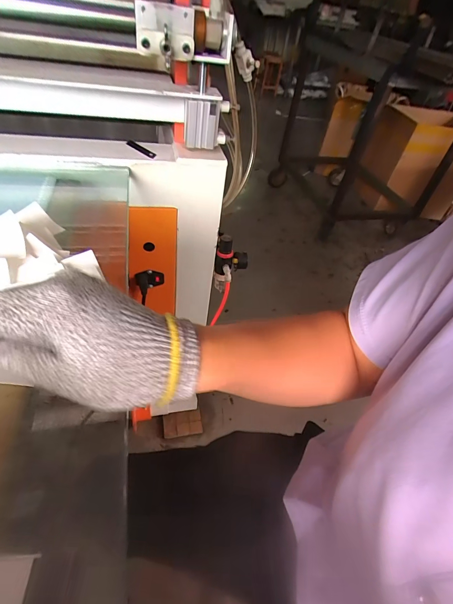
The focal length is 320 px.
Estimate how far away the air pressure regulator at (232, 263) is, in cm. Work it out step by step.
Endpoints: (229, 235), (222, 292)
Physical span ≈ 13.1 cm
Span in the image = sqrt((229 - 222)^2 + (292 - 235)^2) = 57 px
Distance from the camera = focal length * physical span / span in the image = 320 * 13.1 / 57 = 73.5 cm
